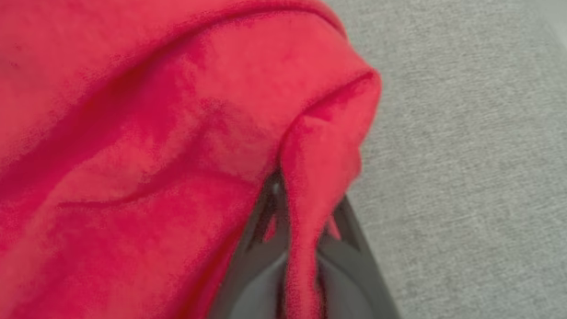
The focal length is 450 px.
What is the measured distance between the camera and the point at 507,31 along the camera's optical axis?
20.2 cm

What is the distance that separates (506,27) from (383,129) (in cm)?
8.2

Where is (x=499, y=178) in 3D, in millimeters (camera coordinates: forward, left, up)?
(181, -86, -8)

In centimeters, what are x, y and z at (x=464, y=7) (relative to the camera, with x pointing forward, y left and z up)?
(20.4, -8.3, 6.9)

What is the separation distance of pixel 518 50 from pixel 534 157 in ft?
0.165

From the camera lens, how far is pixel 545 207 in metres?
0.180

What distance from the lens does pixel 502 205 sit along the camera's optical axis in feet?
0.584

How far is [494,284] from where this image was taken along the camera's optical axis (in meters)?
0.169

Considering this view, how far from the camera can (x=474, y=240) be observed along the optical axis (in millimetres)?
172

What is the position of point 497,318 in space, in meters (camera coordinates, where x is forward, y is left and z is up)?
(0.165, -0.078, -0.058)

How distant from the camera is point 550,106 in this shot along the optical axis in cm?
19.3

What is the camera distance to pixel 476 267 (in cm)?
16.9

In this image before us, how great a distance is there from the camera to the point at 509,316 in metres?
0.166

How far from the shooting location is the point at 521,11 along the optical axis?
207mm

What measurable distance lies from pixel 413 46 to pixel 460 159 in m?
0.053
